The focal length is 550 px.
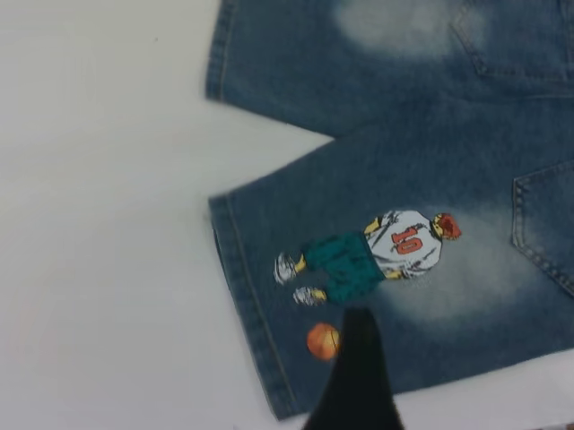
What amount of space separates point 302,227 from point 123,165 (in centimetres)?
16.8

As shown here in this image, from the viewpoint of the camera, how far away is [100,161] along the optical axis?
482 millimetres

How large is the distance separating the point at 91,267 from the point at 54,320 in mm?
49

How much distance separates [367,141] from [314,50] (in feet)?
0.336

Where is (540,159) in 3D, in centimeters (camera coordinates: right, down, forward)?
(20.9, -5.2, 46.9)

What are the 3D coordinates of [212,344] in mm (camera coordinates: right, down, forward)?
(-63, 96, 426)

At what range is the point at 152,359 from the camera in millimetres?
418

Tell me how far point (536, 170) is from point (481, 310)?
0.432 ft

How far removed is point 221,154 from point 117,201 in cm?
9.8

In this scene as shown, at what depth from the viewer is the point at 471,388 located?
1.382 ft

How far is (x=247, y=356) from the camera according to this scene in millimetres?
424

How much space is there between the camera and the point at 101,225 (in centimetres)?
46.2

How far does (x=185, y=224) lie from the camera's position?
1.531 feet

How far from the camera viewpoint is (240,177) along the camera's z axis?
1.575 ft

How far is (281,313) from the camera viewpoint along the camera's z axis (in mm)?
430

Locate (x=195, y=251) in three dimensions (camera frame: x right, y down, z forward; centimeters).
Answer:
(-8.2, 2.6, 45.9)

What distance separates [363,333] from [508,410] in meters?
0.357

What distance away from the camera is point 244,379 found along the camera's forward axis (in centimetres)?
41.6
